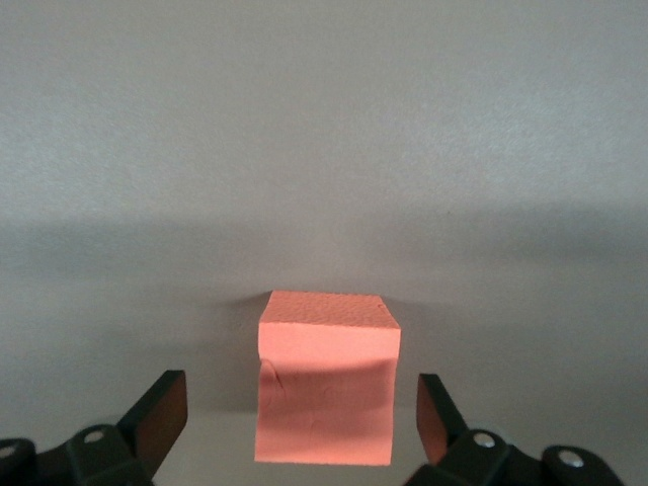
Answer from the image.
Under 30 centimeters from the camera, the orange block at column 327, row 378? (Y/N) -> Y
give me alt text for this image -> A coral-coloured block on a plain grey surface between two black gripper fingers.
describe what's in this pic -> A wrist or gripper camera view of a single orange-pink block on a smooth grey surface, with a black gripper finger on either side and soft shadows around it.
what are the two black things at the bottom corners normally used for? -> They're gripper fingers, normally used for grasping and holding objects.
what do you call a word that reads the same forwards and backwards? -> It's called a palindrome.
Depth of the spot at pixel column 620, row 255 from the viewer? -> roughly 21.4 centimeters
